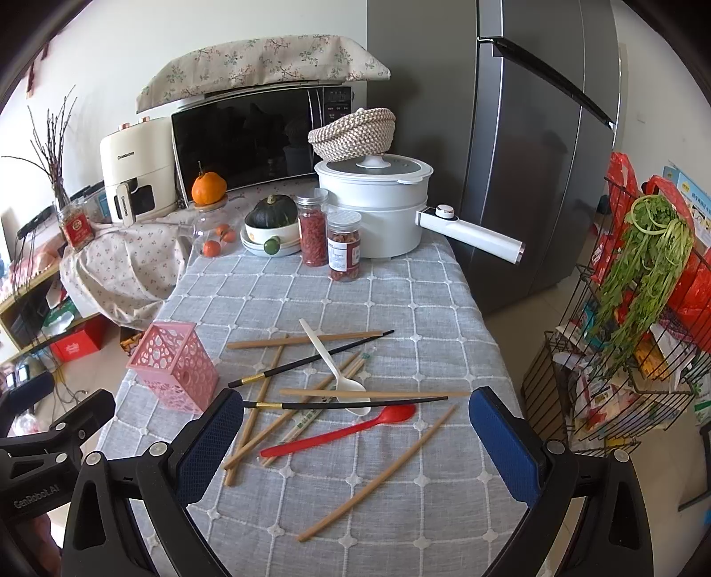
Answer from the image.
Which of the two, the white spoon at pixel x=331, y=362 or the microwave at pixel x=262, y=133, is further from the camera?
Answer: the microwave
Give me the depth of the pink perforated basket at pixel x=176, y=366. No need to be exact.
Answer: 0.24 meters
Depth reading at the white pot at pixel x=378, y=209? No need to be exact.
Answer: 0.46 meters
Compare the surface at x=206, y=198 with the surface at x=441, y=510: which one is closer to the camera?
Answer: the surface at x=441, y=510
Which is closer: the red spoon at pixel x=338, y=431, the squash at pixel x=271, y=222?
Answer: the red spoon
